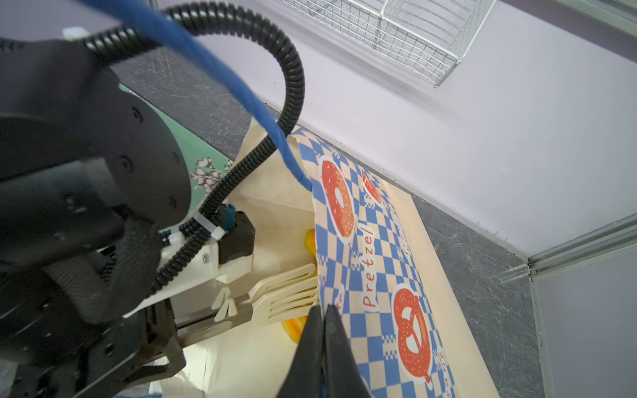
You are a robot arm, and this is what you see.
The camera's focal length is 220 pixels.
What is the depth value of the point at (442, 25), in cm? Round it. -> Roughly 38 centimeters
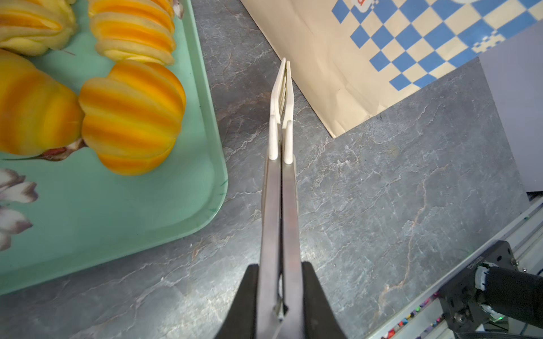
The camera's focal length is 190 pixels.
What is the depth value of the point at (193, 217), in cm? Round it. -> Roughly 18 centimeters
